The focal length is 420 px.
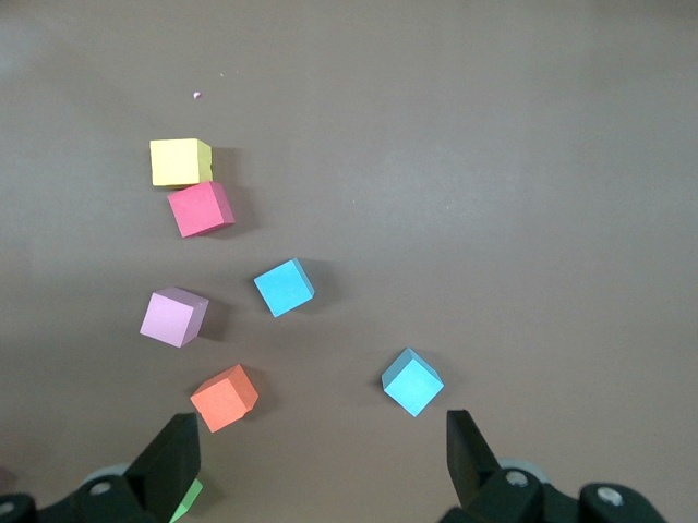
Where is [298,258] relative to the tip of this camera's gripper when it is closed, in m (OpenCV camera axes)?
(-0.068, -0.066, 0.459)

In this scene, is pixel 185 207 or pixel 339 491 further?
pixel 339 491

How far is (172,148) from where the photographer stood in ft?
1.815

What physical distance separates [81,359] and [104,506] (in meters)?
0.648

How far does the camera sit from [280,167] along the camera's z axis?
612 mm

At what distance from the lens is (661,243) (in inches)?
24.45

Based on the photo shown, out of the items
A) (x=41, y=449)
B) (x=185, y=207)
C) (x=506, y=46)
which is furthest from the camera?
(x=41, y=449)

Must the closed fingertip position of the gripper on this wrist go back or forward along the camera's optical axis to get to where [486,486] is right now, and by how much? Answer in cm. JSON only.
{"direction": "back", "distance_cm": 5.7}

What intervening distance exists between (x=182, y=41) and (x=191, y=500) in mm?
670

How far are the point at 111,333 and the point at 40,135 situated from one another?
306 millimetres

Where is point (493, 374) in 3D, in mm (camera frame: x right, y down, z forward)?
(215, 169, 639)

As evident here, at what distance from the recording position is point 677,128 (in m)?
0.606

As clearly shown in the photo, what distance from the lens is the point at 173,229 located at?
62.0 centimetres

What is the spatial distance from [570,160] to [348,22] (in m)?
0.377

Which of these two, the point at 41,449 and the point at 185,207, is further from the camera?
the point at 41,449

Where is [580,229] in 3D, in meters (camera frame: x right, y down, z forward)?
(0.338, -0.050, 0.619)

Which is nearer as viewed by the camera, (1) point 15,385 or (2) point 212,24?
(2) point 212,24

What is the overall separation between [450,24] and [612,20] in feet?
0.754

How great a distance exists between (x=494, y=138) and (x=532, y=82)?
0.097m

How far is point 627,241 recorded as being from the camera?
2.037ft

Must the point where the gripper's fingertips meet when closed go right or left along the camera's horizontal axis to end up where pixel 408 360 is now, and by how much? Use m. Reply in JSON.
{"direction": "right", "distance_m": 0.091}

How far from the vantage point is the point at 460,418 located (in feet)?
0.459

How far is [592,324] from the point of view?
2.073 ft

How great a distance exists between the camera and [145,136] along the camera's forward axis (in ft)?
1.991

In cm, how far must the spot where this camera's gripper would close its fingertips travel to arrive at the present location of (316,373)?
48.8

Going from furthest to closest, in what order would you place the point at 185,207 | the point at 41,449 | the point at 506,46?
the point at 41,449 → the point at 506,46 → the point at 185,207

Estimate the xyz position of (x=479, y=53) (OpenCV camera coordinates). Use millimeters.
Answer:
(182, -299, 598)
